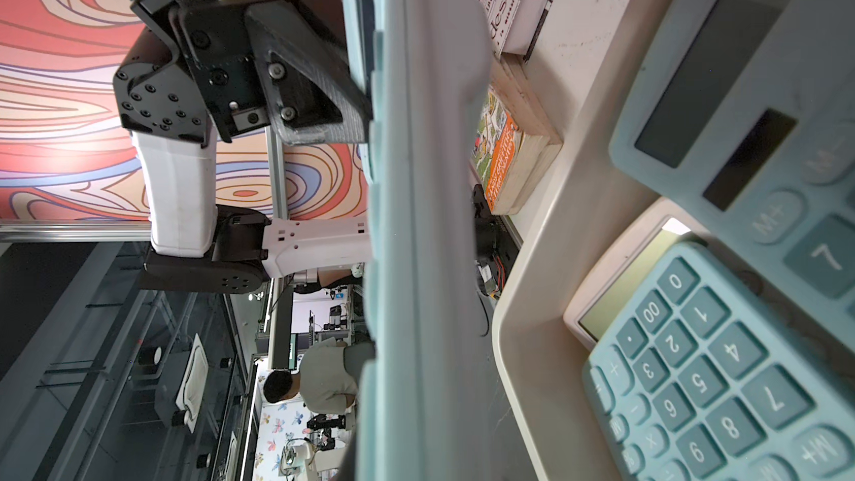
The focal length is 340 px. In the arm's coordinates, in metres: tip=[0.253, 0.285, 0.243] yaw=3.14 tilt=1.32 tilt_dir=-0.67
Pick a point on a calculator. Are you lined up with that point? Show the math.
Calculator: at (731, 422)
Spot straight below the gripper: (721, 366)
Error right in the picture ≈ 0.001 m
Error up in the picture ≈ -0.018 m
Picture right, in the arm's axes = (cos(yaw), sin(yaw)) = (cos(3.14), sin(3.14)) = (-1.000, 0.002)
Picture up, in the arm's axes = (-sin(yaw), cos(yaw)) = (-0.002, -1.000)
Move = error right · picture right + error up · picture up = 0.001 · (-1.000, 0.002) + (-0.018) · (-0.002, -1.000) = (-0.001, 0.018) m
Goal = tip + move = (0.253, 0.285) + (-0.001, 0.018) = (0.252, 0.303) m
Length of the move = √((-0.001)² + 0.018²) = 0.018 m
Lined up (within 0.02 m)? 0.018 < 0.02, so yes
